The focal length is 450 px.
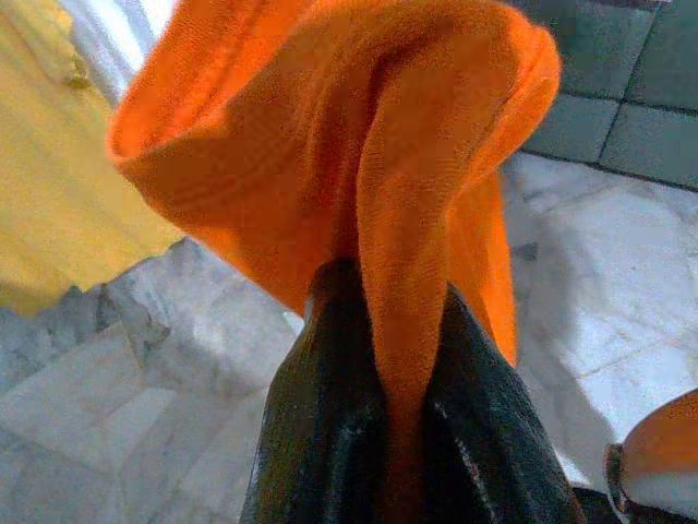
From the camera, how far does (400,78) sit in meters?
0.07

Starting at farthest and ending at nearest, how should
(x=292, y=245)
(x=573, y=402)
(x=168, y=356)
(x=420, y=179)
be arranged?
1. (x=168, y=356)
2. (x=573, y=402)
3. (x=292, y=245)
4. (x=420, y=179)

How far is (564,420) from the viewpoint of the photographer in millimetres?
729

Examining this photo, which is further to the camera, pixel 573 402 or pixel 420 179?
pixel 573 402

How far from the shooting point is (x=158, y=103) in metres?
0.10

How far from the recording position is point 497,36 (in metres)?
0.06

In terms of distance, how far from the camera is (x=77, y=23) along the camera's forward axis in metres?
0.65

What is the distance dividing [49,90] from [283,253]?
0.80 m

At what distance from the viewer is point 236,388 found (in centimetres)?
85.2

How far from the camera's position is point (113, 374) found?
916mm

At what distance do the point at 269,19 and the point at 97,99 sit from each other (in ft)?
2.52

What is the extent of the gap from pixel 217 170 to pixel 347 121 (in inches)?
1.19

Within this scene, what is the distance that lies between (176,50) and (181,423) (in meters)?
0.86

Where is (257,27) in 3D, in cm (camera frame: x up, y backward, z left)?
(5.4, -10.2, 2.2)

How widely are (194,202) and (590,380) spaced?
32.82 inches

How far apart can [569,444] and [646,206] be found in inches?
21.55

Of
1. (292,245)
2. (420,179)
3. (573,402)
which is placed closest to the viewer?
(420,179)

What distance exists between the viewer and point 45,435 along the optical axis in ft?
2.85

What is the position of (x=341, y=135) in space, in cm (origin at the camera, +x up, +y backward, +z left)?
(2.2, -7.6, 0.2)

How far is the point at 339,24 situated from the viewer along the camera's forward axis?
70 mm

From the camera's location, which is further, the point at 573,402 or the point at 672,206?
the point at 672,206

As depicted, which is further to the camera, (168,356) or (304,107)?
(168,356)

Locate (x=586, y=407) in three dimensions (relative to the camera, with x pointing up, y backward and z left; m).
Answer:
(-0.246, -0.736, -0.393)
